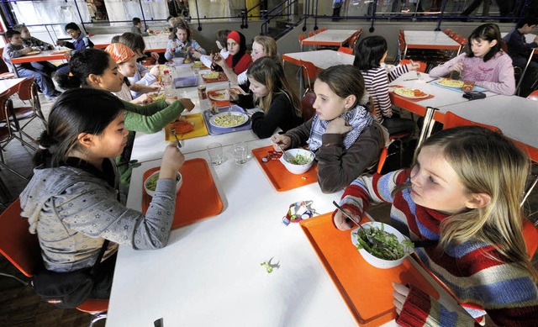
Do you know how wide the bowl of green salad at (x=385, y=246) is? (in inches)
roughly 6.0 inches

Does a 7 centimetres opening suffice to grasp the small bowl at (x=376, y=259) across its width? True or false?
false

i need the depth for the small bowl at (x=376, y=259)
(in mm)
roughly 735 millimetres

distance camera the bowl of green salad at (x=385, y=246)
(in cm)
roughly 78.6 centimetres

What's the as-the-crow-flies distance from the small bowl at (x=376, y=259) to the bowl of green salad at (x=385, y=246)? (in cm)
roughly 6.8 centimetres

